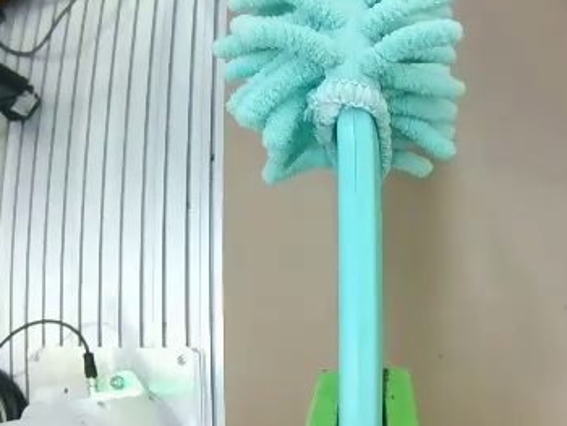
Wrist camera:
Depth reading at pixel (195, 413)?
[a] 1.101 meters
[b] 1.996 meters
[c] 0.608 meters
c
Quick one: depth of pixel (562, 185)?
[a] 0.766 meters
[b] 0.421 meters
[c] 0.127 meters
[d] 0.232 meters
b
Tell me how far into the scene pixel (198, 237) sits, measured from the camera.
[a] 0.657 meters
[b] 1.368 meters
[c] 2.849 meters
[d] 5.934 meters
a
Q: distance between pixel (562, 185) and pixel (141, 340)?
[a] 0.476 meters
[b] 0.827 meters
a
